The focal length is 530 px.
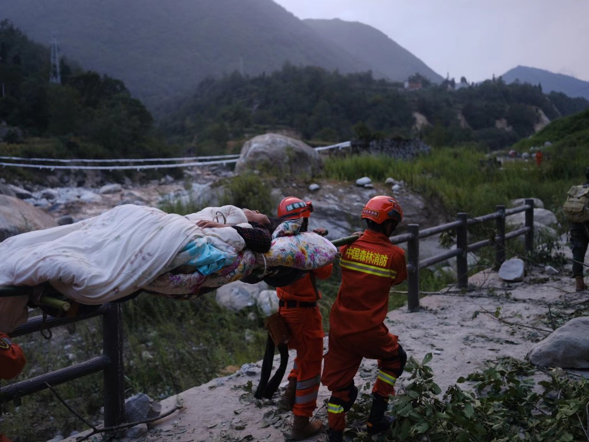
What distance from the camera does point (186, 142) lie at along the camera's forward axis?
3562 cm

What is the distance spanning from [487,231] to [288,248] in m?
6.40

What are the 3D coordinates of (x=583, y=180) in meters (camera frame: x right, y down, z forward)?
(7.84, -1.09, 14.24)

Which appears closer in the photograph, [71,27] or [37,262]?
[37,262]

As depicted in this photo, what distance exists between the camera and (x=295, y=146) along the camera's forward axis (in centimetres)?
1242

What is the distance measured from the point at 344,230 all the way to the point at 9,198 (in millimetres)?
6286

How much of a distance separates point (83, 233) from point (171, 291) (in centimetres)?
54

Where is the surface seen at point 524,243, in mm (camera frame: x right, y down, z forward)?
(4068, 391, 9297)

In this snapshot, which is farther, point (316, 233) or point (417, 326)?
point (417, 326)

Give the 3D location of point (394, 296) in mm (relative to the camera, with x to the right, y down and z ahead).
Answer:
(1509, 1135, 7945)

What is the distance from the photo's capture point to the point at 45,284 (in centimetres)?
239

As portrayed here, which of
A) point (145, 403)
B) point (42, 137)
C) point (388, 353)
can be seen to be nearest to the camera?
point (388, 353)

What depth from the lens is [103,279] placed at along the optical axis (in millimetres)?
2338

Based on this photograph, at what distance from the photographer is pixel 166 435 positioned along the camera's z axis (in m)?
3.71

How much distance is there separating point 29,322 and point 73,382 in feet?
9.95

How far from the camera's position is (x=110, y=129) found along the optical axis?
2102 cm

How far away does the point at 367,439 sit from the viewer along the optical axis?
3.29 metres

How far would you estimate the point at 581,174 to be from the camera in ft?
49.9

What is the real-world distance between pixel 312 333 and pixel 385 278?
728 mm

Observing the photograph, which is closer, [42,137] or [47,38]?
[42,137]

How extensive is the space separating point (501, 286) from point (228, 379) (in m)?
4.58

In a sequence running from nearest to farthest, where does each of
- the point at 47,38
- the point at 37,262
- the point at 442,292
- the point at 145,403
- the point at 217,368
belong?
1. the point at 37,262
2. the point at 145,403
3. the point at 217,368
4. the point at 442,292
5. the point at 47,38

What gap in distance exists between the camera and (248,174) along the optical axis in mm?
10898
